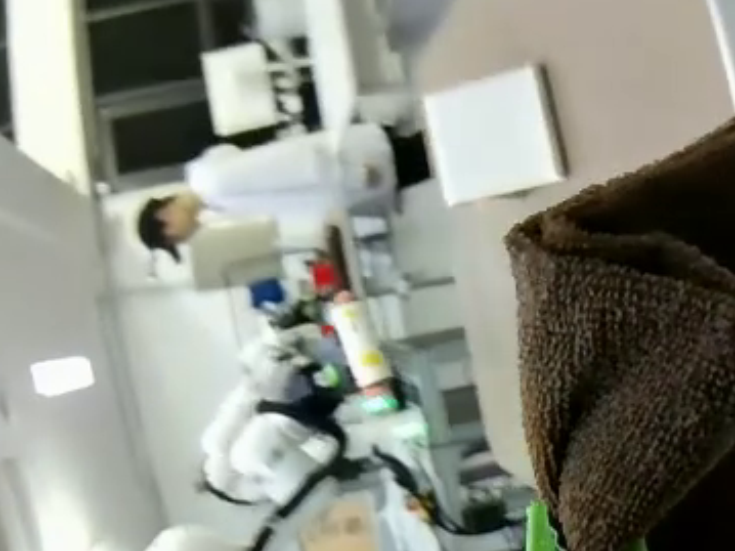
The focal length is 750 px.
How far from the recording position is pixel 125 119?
600.5cm

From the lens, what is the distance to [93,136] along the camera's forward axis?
5918mm

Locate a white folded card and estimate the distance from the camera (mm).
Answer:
(496, 136), 638 mm

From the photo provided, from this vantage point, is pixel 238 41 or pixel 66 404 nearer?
pixel 66 404

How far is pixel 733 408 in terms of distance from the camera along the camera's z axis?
0.10 metres

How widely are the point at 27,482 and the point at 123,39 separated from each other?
4015mm

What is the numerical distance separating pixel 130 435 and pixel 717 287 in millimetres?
5892

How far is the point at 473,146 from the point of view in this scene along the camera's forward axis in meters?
0.65

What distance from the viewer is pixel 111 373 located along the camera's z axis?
5479mm

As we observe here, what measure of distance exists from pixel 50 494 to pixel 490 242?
3.44 m

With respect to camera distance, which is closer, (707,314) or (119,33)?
(707,314)

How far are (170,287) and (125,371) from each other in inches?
30.15

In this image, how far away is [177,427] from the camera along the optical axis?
224.77 inches

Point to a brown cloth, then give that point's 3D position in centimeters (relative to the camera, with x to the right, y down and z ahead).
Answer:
(672, 353), at (4.7, 1.2, 10.9)

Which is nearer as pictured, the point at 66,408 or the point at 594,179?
the point at 594,179

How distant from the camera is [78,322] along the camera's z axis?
5.01 metres

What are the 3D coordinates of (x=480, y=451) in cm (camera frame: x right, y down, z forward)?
(36.5, 57.4, 237.5)

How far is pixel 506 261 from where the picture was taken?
0.84 m

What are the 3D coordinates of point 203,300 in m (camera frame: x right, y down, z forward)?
(-1.334, 0.186, 5.979)

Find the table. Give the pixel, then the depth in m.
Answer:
(590,1), 0.525 m
